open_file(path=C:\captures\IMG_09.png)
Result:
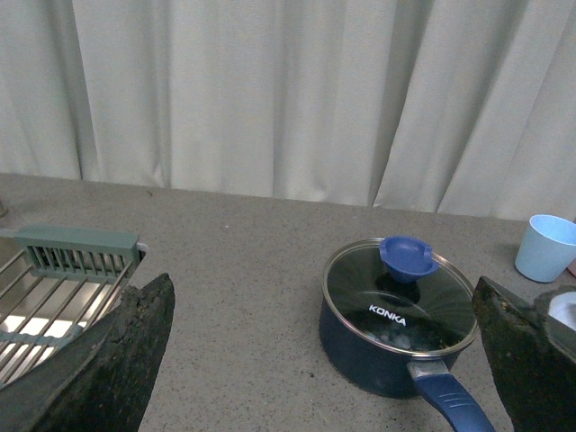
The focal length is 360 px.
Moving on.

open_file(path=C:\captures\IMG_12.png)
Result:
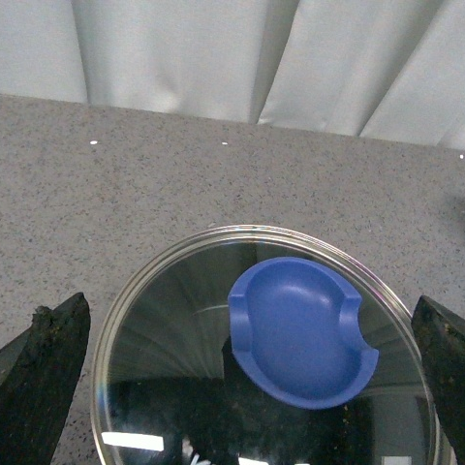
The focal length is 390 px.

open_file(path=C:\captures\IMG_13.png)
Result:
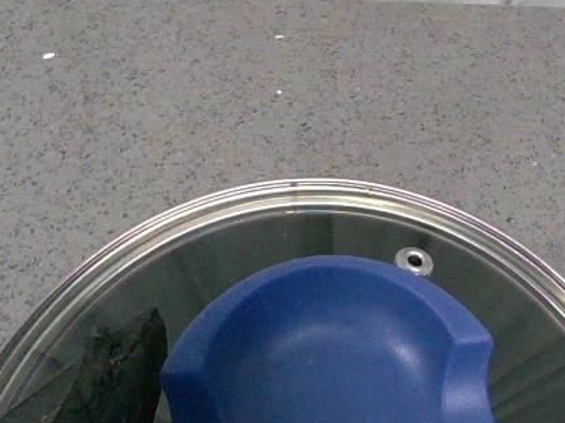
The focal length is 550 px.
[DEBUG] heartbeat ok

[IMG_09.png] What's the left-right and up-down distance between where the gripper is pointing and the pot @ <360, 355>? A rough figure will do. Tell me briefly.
Just 2 inches right and 9 inches down.
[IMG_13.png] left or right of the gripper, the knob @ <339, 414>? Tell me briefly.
Pretty sure it's left.
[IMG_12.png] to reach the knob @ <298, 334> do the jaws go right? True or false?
true
